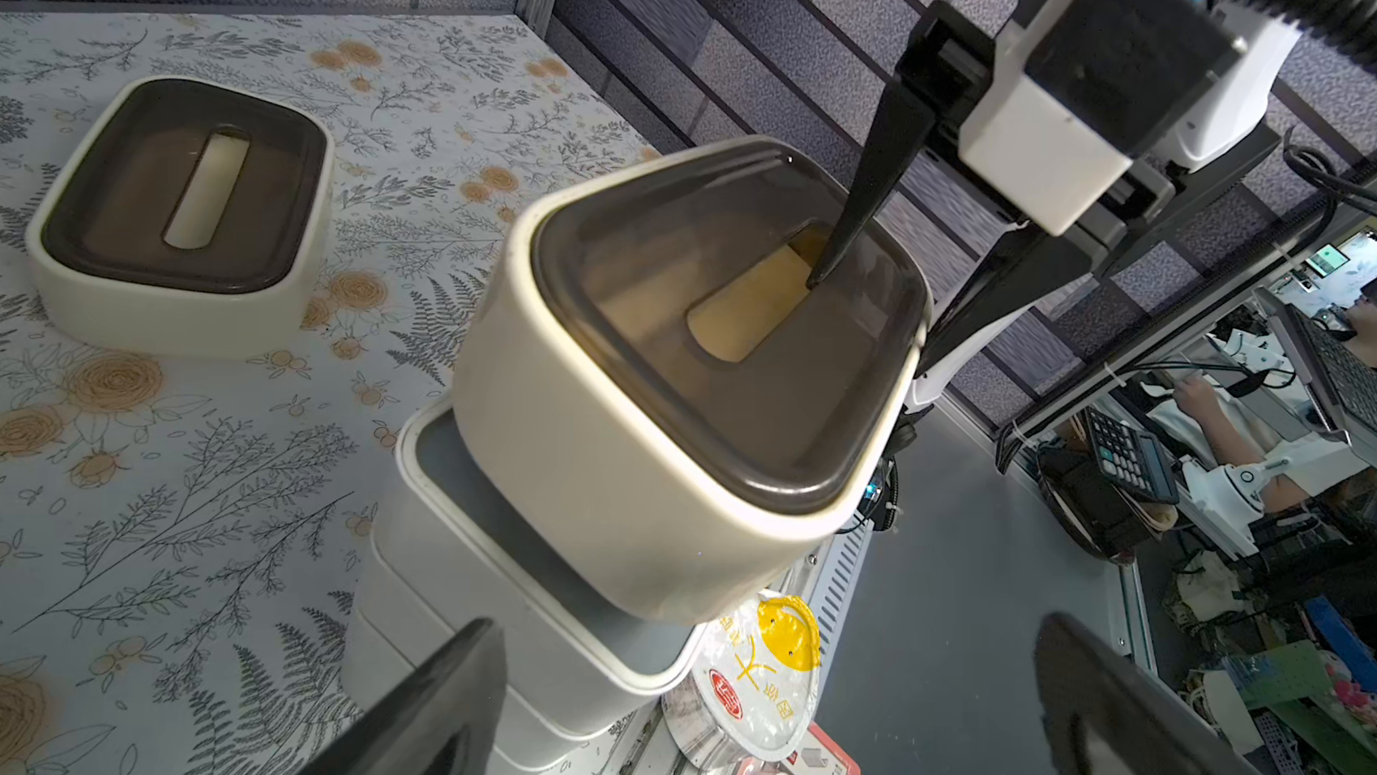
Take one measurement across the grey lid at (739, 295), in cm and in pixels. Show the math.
Real size ≈ 10.5 cm
Edges: (622, 183), (875, 427)
Size in pixels = sqrt((875 - 622)^2 + (427 - 183)^2) = 351 px
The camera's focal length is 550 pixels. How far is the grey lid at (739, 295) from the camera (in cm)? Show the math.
Distance from the camera = focal length * real size / size in pixels = 550 * 10.5 / 351 = 16.5 cm
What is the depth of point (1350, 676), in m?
1.94
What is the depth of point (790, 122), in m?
0.82
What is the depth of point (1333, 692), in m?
1.88
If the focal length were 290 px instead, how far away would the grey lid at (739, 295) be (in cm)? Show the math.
Distance from the camera = focal length * real size / size in pixels = 290 * 10.5 / 351 = 8.7 cm
